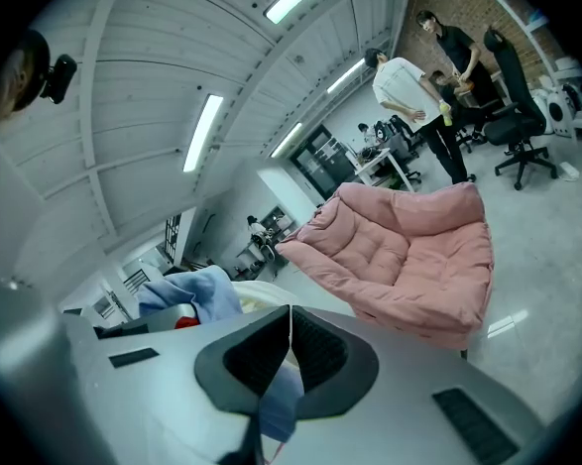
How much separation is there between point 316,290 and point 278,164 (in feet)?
14.260

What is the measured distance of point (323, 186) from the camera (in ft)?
17.402

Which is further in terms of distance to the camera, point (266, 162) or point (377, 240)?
point (266, 162)

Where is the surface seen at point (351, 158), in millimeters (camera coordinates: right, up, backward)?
(895, 1110, -2010)

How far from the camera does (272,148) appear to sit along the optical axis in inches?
157.28

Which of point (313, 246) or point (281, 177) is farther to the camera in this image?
point (281, 177)

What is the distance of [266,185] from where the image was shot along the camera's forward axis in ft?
12.514

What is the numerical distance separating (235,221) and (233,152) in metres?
2.190

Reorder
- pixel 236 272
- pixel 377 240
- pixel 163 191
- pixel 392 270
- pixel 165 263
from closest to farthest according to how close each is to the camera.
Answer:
pixel 392 270, pixel 377 240, pixel 163 191, pixel 236 272, pixel 165 263

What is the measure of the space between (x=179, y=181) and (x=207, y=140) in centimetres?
101.9

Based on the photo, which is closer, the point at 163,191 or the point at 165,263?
the point at 163,191

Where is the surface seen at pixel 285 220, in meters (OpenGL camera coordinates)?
(-0.154, 0.308, -3.843)

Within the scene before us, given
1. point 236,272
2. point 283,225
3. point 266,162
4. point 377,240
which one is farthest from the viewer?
point 236,272

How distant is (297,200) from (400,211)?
391.3 cm

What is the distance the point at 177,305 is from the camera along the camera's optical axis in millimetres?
120

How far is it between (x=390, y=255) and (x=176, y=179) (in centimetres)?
339.1

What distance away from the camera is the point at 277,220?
3.952 meters

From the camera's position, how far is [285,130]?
362.3 cm

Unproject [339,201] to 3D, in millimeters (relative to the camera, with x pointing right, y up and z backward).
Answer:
(282, 179, -838)

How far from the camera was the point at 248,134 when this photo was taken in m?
2.933

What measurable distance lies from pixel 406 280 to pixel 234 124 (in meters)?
2.918

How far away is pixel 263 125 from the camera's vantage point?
299.9 centimetres

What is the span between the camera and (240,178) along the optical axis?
3983 millimetres
